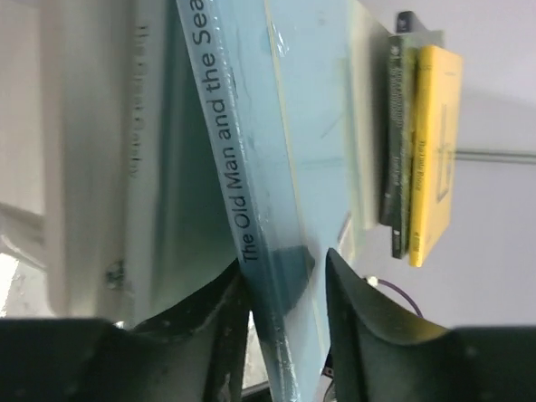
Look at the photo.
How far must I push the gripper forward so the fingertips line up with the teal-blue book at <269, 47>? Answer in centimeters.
3.8 cm
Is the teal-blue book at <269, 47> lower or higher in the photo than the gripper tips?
higher
